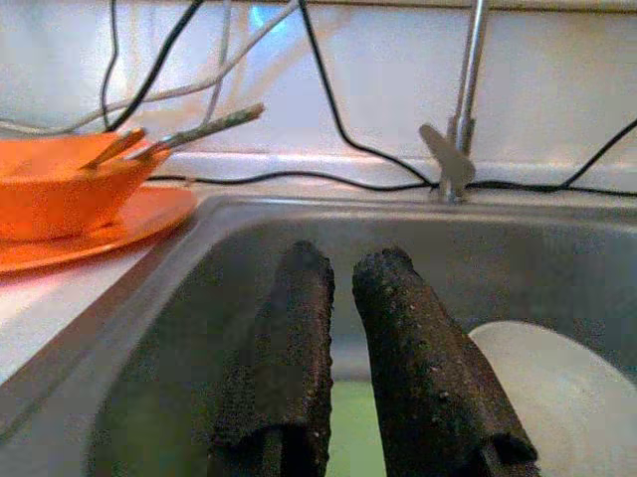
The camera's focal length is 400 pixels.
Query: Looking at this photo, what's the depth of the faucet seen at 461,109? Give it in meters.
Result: 0.400 meters
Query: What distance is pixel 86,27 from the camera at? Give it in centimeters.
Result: 42.1 centimeters
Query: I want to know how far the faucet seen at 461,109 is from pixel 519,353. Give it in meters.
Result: 0.242 meters
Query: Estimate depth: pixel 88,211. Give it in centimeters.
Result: 28.0 centimeters
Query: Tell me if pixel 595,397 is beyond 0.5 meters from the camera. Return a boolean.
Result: false
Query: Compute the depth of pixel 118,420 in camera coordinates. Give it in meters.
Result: 0.158 meters
